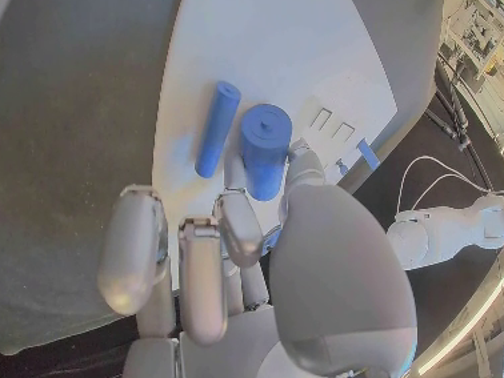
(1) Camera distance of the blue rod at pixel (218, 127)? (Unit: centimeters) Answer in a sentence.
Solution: From the viewpoint of this photo, the blue rod at pixel (218, 127) is 9.0 centimeters away.
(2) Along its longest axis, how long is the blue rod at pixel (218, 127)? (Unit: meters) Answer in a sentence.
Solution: The object referred to as the blue rod at pixel (218, 127) is roughly 0.050 meters long.
